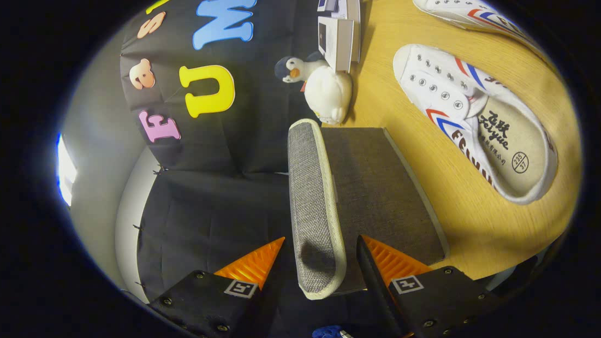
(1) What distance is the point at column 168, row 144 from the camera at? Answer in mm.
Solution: 990 millimetres
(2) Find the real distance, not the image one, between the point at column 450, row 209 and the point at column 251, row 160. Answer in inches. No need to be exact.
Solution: 44 inches
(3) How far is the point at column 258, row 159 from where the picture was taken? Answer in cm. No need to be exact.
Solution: 115 centimetres
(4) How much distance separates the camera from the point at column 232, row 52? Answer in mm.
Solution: 592 millimetres
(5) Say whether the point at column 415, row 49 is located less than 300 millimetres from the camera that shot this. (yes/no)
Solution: yes
